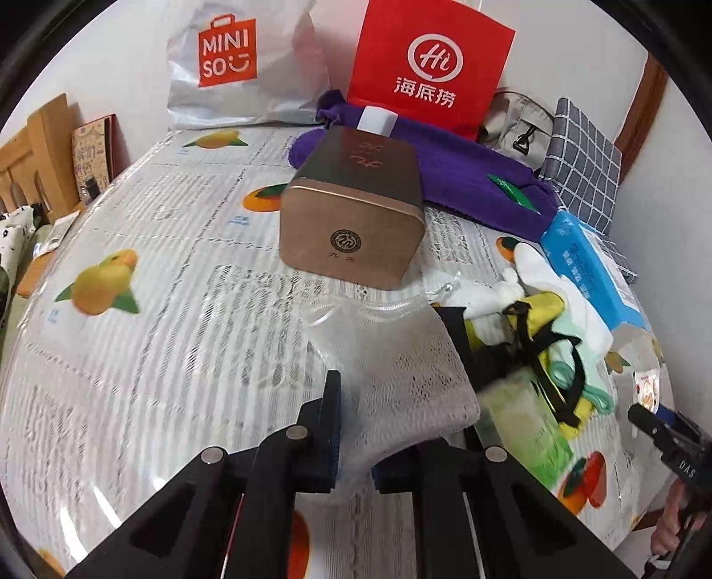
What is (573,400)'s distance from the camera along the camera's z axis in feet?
0.390

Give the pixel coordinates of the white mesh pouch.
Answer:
[392, 356]

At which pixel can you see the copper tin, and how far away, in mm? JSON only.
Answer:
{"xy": [352, 236], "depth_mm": 150}

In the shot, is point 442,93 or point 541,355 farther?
point 442,93

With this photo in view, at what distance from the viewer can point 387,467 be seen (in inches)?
2.65

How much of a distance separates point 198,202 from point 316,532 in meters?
0.252

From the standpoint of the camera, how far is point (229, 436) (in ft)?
0.364

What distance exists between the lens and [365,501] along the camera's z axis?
0.348 feet

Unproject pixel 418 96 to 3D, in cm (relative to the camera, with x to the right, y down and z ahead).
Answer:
(10.3, -32.7, 31.7)

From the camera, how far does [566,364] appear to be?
12.3 centimetres

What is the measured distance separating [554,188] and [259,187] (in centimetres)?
45.2

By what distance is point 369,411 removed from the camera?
8.6 cm

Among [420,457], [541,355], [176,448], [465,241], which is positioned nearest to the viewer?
[420,457]

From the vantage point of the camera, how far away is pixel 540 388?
12.8 cm

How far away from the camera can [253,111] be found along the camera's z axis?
0.924 feet

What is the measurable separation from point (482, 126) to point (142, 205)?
518mm

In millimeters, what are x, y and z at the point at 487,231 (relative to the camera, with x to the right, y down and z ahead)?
(146, -83, 258)

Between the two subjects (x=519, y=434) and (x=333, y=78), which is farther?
(x=333, y=78)

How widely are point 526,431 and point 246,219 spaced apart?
23.4cm
